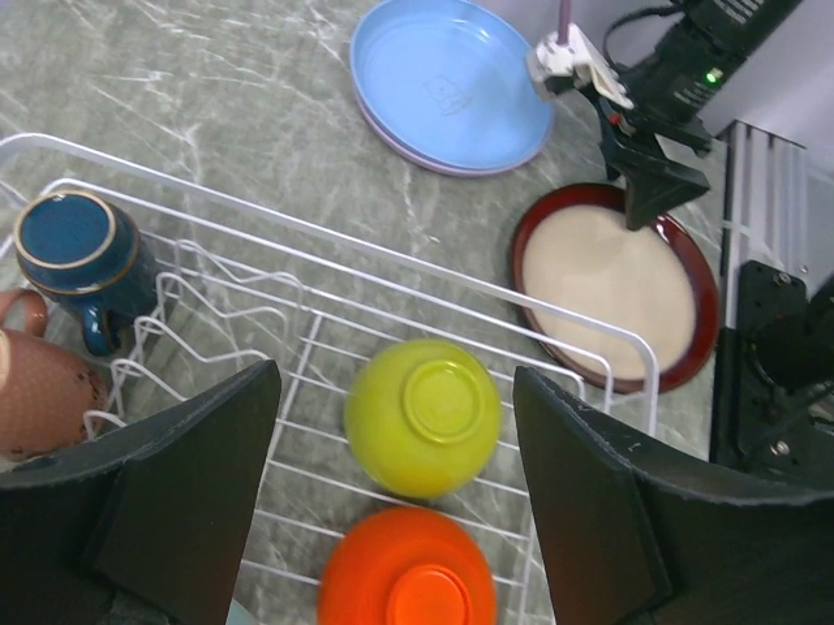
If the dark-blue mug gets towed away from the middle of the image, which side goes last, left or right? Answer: right
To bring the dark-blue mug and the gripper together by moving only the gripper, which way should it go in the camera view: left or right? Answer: left
